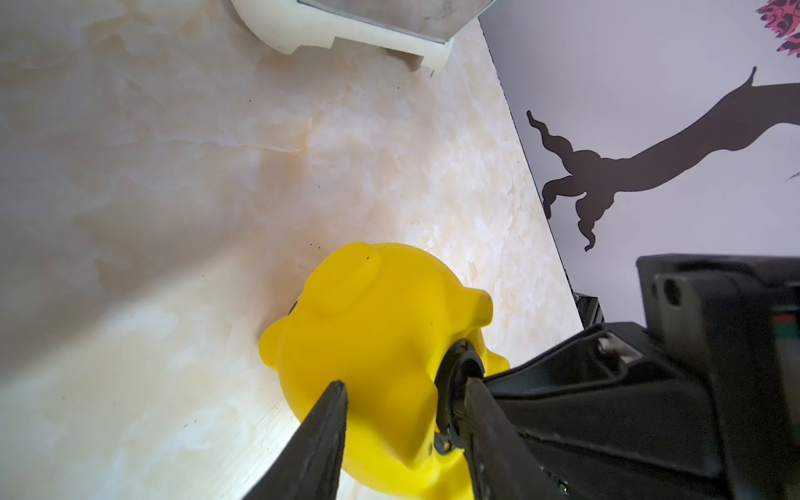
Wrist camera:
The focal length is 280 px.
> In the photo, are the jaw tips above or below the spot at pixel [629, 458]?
In the photo, the jaw tips are above the spot at pixel [629, 458].
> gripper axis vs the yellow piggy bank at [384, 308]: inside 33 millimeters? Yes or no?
yes
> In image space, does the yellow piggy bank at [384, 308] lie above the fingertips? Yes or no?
Yes.
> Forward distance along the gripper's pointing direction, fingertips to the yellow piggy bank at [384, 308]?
That'd be 25 millimeters.
